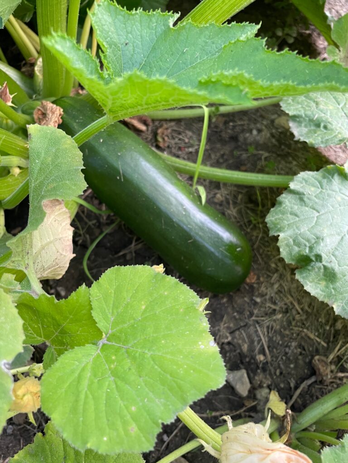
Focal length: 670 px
In the real world, how long is the large green leaf at pixel (133,363)?
[A] 657 mm
[B] 164 mm
[C] 261 mm
[D] 414 mm
[B]
How much is the width of the dark green zucchini at pixel (158,204)?
[A] 83 mm
[B] 42 mm
[A]
I'd like to know the width of the small stone at pixel (239,381).
23 mm
